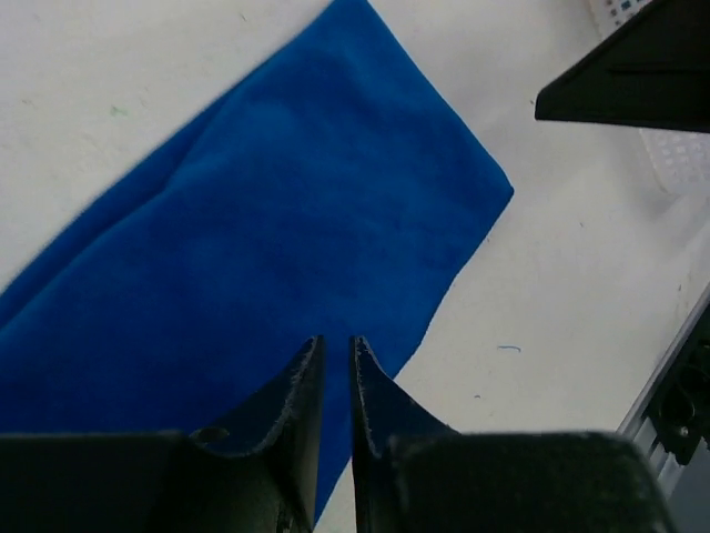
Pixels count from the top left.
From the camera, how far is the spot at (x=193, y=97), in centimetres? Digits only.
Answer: 21.9
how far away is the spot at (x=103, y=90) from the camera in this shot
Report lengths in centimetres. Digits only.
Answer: 19.9
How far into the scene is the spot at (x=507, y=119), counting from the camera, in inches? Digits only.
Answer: 13.2
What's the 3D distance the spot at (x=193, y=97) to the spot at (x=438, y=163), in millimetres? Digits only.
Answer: 157
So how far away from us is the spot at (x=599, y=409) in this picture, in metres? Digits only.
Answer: 0.361
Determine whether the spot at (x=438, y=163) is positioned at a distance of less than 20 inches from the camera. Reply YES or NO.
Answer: YES
